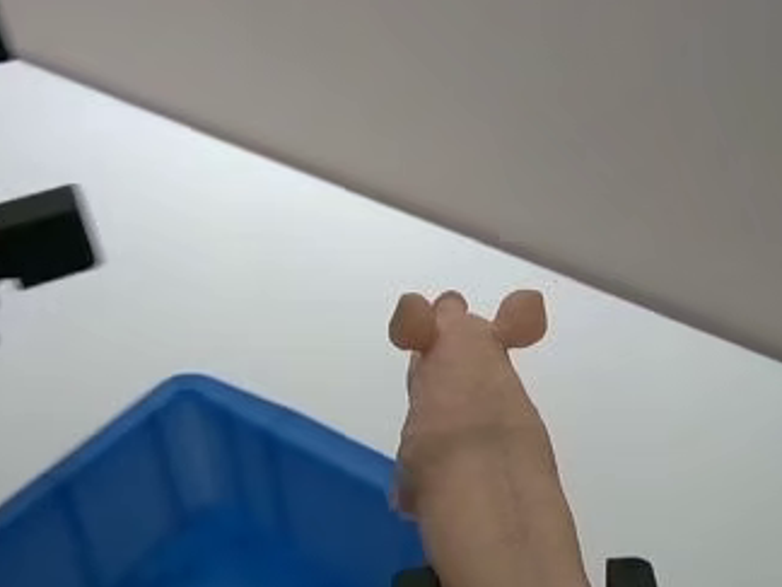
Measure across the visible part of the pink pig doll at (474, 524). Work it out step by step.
Actual size ≈ 2.6 cm
Edges: (420, 535), (567, 508)
Size in the image = √((567 − 420)² + (535 − 508)²) = 149 px
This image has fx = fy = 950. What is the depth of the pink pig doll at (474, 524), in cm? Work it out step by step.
Depth = focal length × actual size ÷ size in the image = 950 × 2.6 ÷ 149 = 16.6 cm
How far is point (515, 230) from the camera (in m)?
0.597
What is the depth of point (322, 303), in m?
0.549
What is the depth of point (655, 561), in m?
0.420
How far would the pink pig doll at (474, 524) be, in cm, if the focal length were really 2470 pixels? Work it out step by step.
Depth = focal length × actual size ÷ size in the image = 2470 × 2.6 ÷ 149 = 43.1 cm
